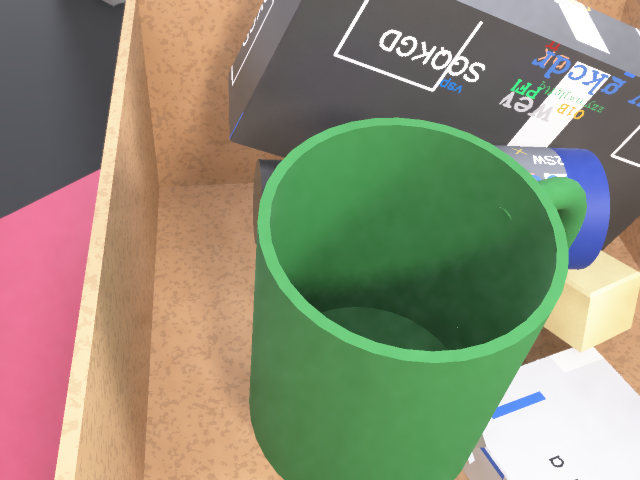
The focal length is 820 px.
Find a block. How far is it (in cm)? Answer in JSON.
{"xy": [595, 303], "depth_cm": 33.0}
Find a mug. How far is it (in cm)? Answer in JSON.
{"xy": [403, 278], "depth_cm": 28.3}
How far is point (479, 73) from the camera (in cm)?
29.9
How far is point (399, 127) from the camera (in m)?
0.229
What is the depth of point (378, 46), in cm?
28.7
